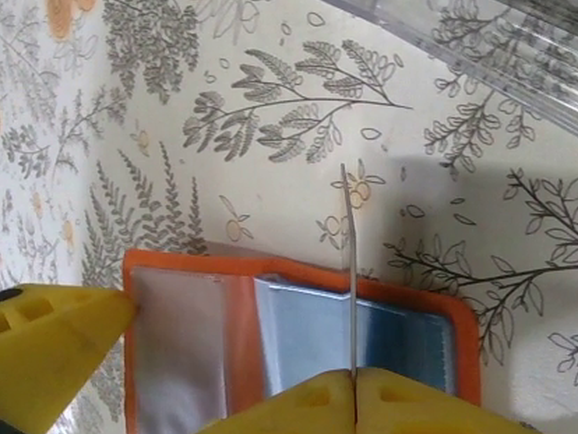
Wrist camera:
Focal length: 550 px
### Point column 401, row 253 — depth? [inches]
about 5.4 in

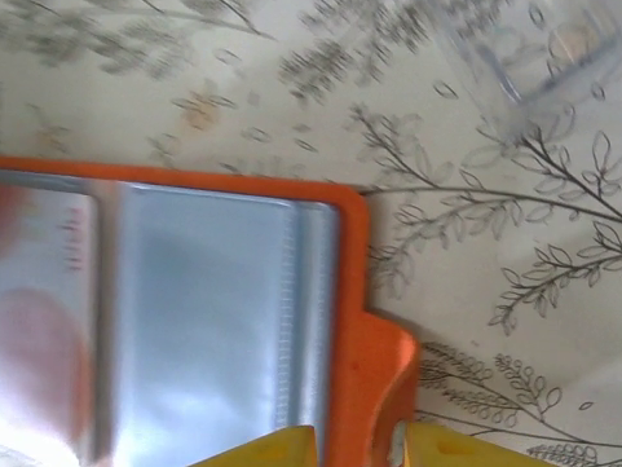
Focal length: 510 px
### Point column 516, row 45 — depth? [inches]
about 4.3 in

